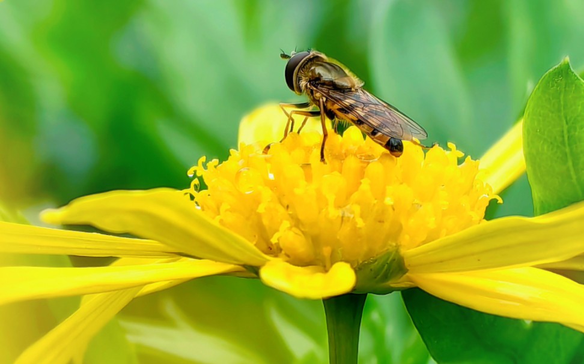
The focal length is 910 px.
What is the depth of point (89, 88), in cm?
7.7
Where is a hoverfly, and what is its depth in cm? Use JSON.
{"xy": [343, 102], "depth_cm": 5.9}
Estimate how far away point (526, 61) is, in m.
0.08
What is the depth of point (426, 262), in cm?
4.6
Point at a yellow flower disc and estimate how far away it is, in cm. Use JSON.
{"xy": [340, 196], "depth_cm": 5.0}
